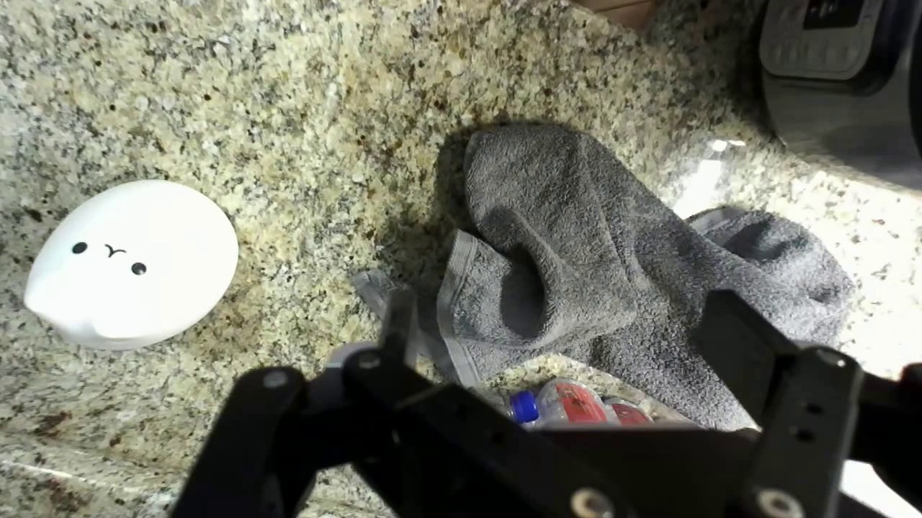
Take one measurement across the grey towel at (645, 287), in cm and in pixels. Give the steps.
Physical span: about 36.0 cm
Endpoints: (454, 242), (836, 332)
Span in the image = sqrt((836 - 454)^2 + (332 - 242)^2) = 392 px
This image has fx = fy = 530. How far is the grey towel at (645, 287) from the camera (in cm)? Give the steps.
Distance = focal length * physical span / span in the image = 530 * 36.0 / 392 = 48.7 cm
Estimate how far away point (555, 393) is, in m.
0.527
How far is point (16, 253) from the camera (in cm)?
45.9
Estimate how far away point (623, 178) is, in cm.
46.3
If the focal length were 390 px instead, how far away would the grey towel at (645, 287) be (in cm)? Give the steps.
Distance = focal length * physical span / span in the image = 390 * 36.0 / 392 = 35.8 cm
